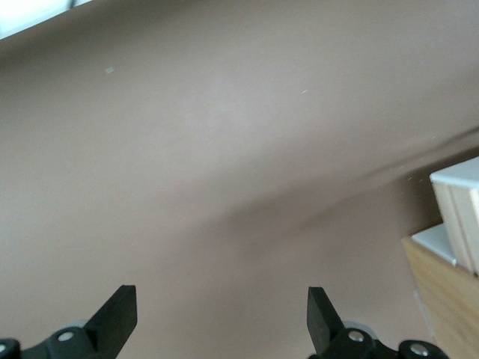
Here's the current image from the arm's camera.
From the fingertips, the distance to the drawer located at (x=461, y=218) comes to 35.1 cm.
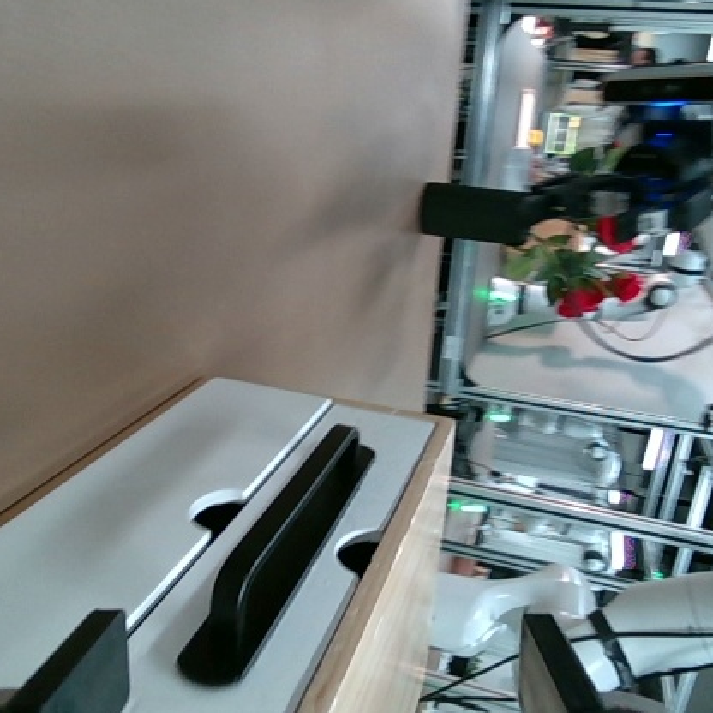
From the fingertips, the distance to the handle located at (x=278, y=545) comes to 15.1 cm.
